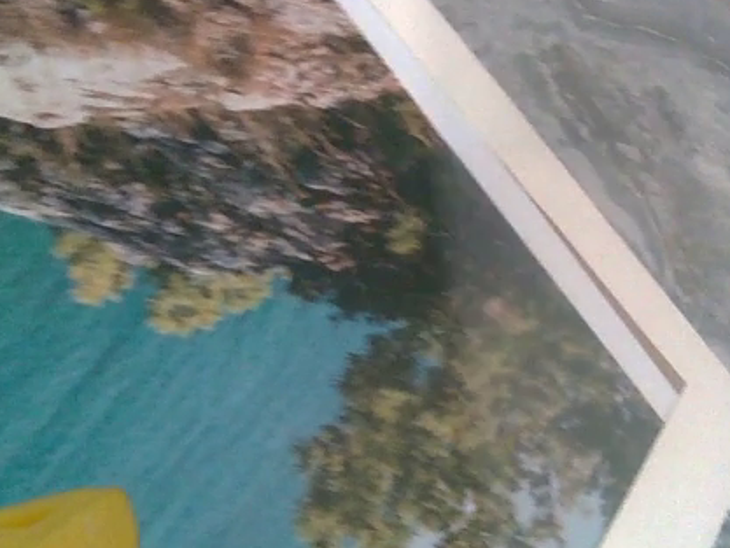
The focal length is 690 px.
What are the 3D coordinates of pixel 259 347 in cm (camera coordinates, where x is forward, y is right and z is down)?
(22.3, -3.3, 2.3)

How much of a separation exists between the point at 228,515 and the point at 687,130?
28.7 cm

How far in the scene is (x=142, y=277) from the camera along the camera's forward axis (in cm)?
21.4

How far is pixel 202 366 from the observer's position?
0.705ft

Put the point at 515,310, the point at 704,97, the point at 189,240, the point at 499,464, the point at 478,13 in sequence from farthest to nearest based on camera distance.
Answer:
the point at 704,97
the point at 478,13
the point at 515,310
the point at 499,464
the point at 189,240

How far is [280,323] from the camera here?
228 mm

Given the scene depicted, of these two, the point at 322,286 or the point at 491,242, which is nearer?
the point at 322,286

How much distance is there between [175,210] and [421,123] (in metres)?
0.102

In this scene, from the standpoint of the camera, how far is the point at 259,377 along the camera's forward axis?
221 millimetres

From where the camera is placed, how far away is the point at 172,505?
202mm

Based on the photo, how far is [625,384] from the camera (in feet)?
0.929

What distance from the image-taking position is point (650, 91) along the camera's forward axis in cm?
33.6

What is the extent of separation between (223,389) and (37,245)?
0.067 metres

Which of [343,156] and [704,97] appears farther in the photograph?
[704,97]

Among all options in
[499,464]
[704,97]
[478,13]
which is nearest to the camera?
[499,464]

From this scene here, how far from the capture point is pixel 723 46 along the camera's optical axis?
37.4 centimetres

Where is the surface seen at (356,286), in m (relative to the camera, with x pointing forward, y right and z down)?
(0.242, -0.003, 0.004)

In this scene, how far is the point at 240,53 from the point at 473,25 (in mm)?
109

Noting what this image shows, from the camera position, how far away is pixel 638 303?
297 mm

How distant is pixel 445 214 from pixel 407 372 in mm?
64

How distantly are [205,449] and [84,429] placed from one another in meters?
0.033

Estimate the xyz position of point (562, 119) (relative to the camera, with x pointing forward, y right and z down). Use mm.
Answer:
(306, 90, -71)

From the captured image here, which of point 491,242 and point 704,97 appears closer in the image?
point 491,242
